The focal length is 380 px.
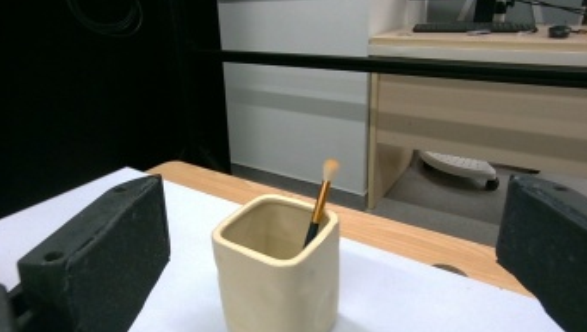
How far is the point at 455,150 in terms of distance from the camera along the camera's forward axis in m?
1.396

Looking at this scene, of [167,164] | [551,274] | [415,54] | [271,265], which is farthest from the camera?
[415,54]

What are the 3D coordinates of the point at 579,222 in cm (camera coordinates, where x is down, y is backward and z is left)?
(1.1, -7.0, -5.5)

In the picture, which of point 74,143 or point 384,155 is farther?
point 384,155

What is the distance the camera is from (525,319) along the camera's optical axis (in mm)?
324

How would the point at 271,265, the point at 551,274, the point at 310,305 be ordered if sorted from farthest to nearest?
the point at 310,305 > the point at 271,265 > the point at 551,274

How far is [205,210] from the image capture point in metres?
0.527

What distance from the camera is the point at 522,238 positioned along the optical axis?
8.5 centimetres

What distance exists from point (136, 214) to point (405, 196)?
5.846ft

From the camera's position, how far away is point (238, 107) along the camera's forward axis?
6.191 feet

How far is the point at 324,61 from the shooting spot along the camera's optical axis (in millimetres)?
1192

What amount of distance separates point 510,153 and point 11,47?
169.2 cm

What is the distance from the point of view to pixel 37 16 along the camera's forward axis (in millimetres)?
1244

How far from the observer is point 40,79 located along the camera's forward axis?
50.32 inches

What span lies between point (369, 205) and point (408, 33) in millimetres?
735

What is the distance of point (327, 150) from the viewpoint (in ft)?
5.485

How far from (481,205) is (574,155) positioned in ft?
1.754

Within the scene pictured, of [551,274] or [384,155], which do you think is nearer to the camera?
[551,274]

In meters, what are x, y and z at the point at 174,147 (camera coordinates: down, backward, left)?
(-0.088, -1.762, 0.555)

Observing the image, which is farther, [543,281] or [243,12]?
[243,12]

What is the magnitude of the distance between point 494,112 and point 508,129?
75 mm

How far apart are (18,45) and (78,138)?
0.358 meters

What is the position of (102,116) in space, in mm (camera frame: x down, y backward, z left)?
(-195, -1474, 747)
